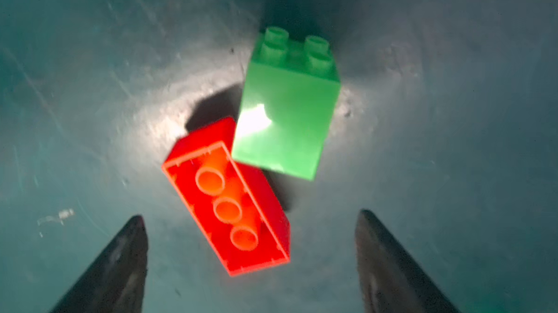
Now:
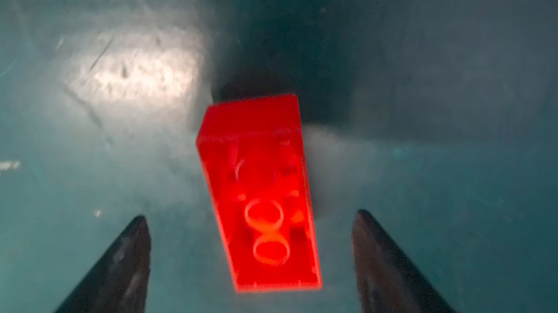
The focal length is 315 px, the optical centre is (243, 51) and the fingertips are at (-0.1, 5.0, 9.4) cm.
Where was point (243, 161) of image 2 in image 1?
[200, 172]
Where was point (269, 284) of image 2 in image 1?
[252, 265]
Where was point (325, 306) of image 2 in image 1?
[329, 286]
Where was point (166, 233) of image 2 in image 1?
[185, 244]
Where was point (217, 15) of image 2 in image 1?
[165, 74]
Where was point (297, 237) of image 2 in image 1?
[258, 223]
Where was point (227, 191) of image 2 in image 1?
[197, 197]
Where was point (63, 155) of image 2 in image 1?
[99, 198]
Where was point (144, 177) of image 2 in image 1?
[156, 203]
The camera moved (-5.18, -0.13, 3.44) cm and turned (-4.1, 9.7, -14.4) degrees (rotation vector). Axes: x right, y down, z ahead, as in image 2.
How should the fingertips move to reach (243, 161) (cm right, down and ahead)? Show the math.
Match in image 1: (200, 172)
Lens distortion: small
Corrected for the turn = (200, 172) rotated by (4.1, -9.7, 14.4) degrees = (119, 130)
Shift in x = 119 - 243 = -124 px
Pixels from centre = 119 - 243 = -124 px
Depth = (focal length * move right - pixels from centre * move ahead) / shift = (315 * (-5.18) - (-124) * 3.44) / (-124) = (-1631.7 - (-426.56)) / (-124) = -1205.14 / (-124) = 9.7 cm
Right of the camera: about 0.0 cm
Down from the camera: about 3.2 cm
Offset = (right, down, depth) - fingertips = (0.0, 3.2, 9.7) - (-0.1, 5.0, 9.4) = (0.1, -1.8, 0.3) cm
Would the fingertips close on that exact spot? maybe
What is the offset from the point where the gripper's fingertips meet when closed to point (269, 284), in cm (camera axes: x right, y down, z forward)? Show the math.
Match in image 1: (252, 265)
Lens distortion: small
Corrected for the turn = (252, 265) rotated by (4.1, -9.7, 14.4) degrees = (150, 227)
Shift in x = 150 - 269 = -119 px
Pixels from centre = 150 - 243 = -93 px
Depth = (focal length * move right - pixels from centre * move ahead) / shift = (315 * (-5.18) - (-93) * 3.44) / (-119) = (-1631.7 - (-319.92)) / (-119) = -1311.78 / (-119) = 11.0 cm
Right of the camera: about 0.9 cm
Down from the camera: about 7.7 cm
Offset = (right, down, depth) - fingertips = (0.9, 7.7, 11.0) - (-0.1, 5.0, 9.4) = (1.0, 2.7, 1.6) cm
Would the fingertips close on that exact spot? no
